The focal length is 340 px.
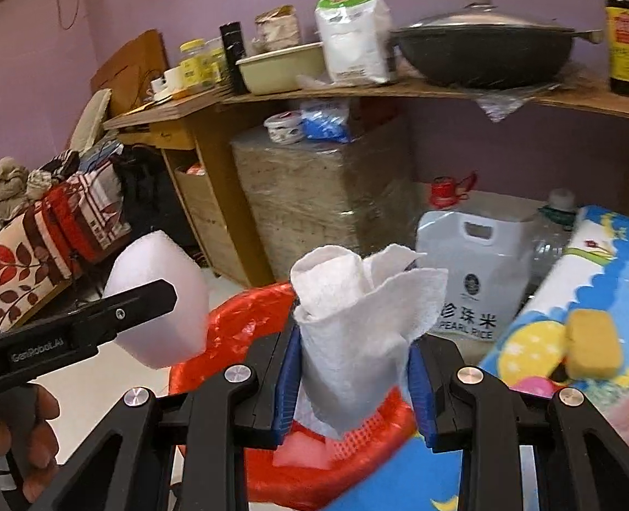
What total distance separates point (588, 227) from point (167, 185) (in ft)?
4.26

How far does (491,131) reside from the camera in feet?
2.31

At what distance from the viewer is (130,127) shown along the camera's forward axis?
1212 mm

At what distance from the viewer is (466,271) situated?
0.66 meters

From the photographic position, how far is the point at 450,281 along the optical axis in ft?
2.29

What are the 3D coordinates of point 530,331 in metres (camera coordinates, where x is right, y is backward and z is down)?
(0.203, -0.271, 0.077)

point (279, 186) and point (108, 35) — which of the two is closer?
point (279, 186)

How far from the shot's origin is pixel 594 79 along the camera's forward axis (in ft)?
1.22

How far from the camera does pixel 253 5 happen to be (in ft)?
3.02

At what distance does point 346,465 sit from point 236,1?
1326 mm

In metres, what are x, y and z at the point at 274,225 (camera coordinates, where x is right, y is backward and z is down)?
(-0.113, -0.949, -0.083)

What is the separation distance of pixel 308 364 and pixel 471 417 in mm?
52

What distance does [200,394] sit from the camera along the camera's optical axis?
7.3 cm

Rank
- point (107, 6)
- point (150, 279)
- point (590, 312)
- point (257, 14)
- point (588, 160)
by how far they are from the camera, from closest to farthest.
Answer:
point (150, 279), point (590, 312), point (588, 160), point (257, 14), point (107, 6)

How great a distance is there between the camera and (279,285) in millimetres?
432

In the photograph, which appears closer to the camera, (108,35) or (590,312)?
(590,312)

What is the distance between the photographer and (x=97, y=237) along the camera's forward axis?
139.3 cm

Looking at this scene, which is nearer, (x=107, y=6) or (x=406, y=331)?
(x=406, y=331)

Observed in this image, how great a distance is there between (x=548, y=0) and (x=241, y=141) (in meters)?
0.84

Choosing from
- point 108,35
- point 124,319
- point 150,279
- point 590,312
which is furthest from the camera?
point 108,35

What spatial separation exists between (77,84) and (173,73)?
7.100 feet

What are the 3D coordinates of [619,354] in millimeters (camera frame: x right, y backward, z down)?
(248, -187, 91)

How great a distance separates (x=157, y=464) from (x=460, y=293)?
718mm
